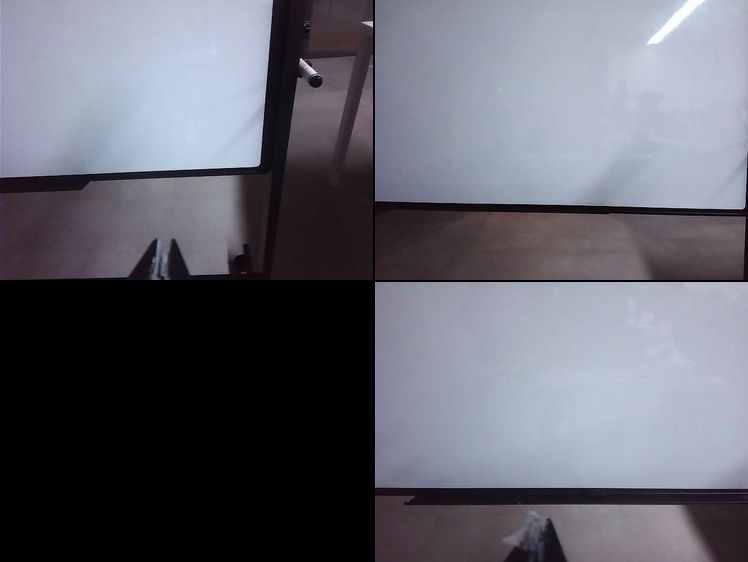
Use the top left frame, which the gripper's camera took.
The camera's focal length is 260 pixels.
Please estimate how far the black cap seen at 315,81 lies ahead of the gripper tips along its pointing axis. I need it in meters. 0.268 m.
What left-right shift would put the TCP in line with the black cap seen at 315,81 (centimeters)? 16.3 cm to the right.
